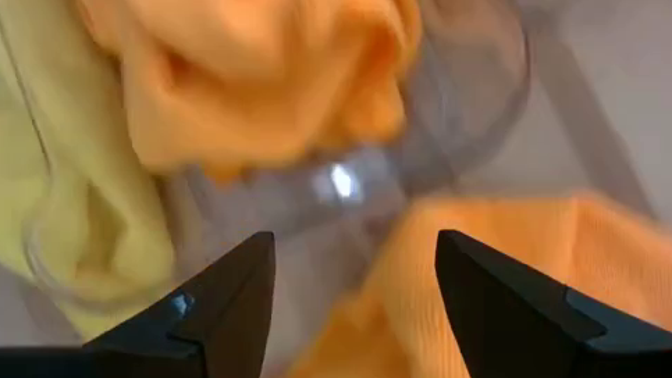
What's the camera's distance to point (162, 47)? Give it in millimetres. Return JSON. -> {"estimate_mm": 159}
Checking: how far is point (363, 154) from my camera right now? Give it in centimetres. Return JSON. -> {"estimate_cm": 23.2}
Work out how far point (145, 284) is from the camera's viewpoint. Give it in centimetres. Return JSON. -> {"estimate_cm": 23.1}
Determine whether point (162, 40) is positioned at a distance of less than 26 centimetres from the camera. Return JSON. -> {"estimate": true}
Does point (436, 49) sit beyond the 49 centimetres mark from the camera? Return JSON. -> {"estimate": false}
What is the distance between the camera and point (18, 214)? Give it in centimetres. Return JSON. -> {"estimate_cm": 23.8}
